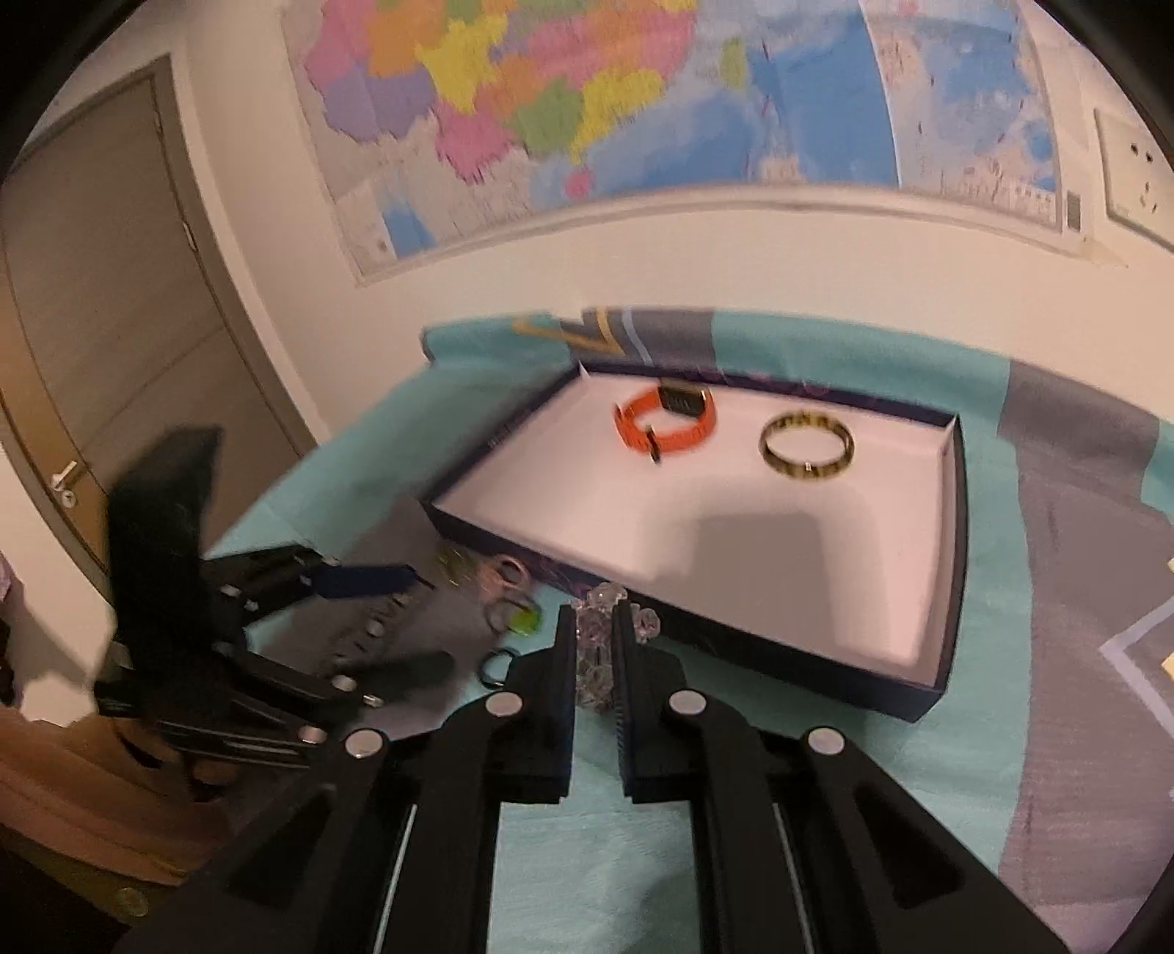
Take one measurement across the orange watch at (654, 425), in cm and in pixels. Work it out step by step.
True span: about 6.8 cm
Opposite edges: (623, 441), (712, 397)
Span in pixels = sqrt((712 - 623)^2 + (441 - 397)^2) = 99 px
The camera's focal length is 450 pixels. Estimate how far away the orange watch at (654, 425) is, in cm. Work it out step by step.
Depth = focal length * true span / span in pixels = 450 * 6.8 / 99 = 30.9 cm
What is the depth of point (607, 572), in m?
0.234
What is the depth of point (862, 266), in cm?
25.8
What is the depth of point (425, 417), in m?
0.449
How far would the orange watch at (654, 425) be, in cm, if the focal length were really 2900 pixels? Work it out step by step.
Depth = focal length * true span / span in pixels = 2900 * 6.8 / 99 = 199.2 cm
